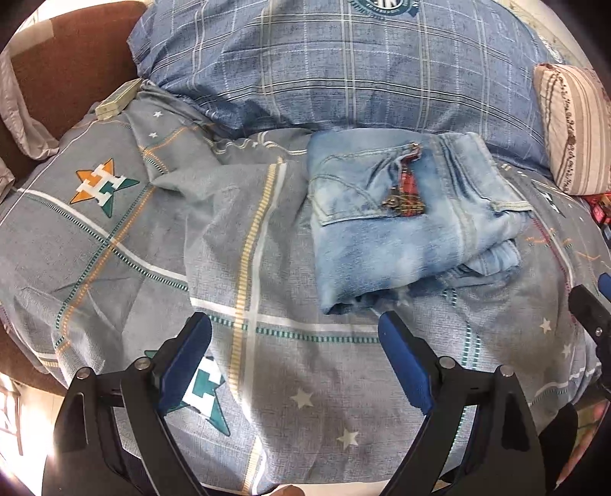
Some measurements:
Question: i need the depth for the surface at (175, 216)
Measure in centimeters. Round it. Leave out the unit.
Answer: 25

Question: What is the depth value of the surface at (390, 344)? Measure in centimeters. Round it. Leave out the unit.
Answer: 10

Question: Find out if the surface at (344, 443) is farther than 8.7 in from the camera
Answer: No.

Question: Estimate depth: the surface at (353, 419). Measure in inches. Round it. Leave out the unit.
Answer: 5

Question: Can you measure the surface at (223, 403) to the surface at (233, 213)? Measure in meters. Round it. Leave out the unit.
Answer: 0.16

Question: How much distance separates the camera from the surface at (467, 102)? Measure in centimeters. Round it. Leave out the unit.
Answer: 32

